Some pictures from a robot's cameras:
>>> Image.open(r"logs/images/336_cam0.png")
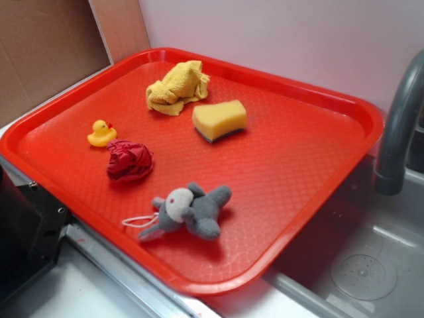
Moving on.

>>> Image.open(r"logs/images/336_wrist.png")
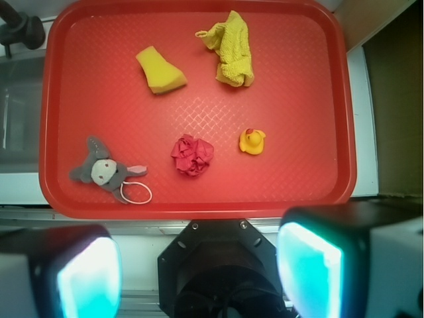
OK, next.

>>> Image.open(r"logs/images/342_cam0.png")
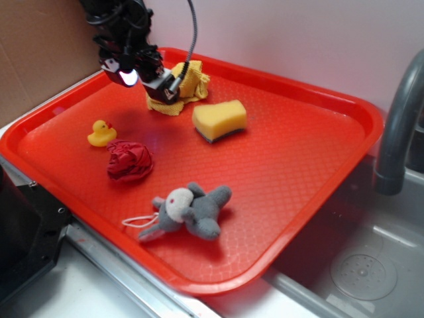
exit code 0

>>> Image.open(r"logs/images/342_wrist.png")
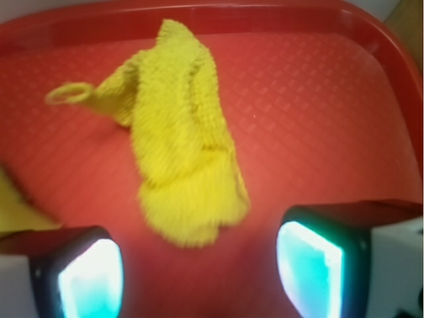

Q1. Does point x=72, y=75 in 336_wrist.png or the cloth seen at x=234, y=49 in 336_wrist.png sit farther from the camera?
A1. point x=72, y=75 in 336_wrist.png

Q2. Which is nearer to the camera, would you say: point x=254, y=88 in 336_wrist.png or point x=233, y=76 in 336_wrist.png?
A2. point x=233, y=76 in 336_wrist.png

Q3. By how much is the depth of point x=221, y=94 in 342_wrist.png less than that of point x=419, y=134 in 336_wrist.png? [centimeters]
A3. 10.2

